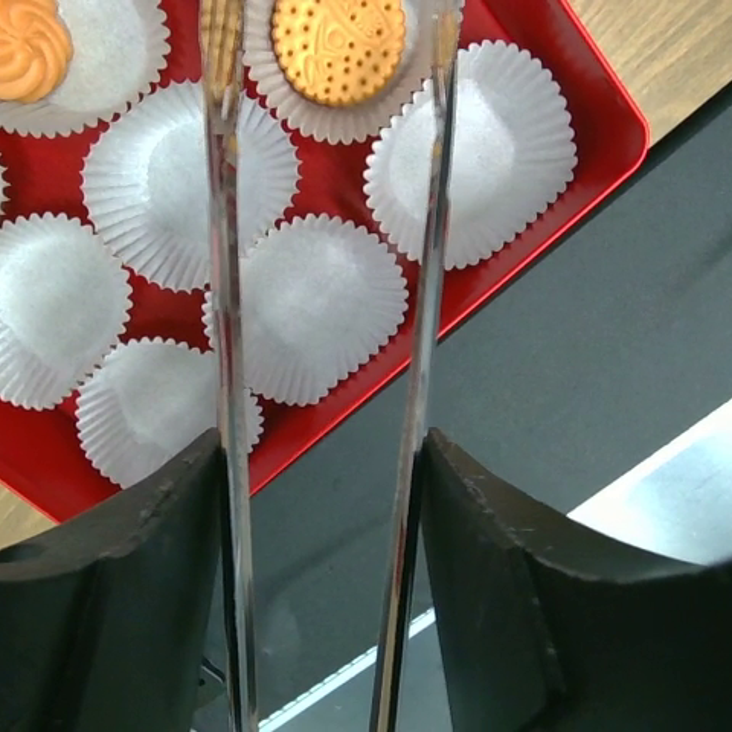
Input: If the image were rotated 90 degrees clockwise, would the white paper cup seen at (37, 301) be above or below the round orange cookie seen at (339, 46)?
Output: Above.
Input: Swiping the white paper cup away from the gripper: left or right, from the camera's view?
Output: Left.
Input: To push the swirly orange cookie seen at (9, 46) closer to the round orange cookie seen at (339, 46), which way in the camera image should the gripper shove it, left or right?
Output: Right.
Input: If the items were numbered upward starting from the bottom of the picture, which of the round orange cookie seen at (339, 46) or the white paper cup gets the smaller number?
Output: The white paper cup.
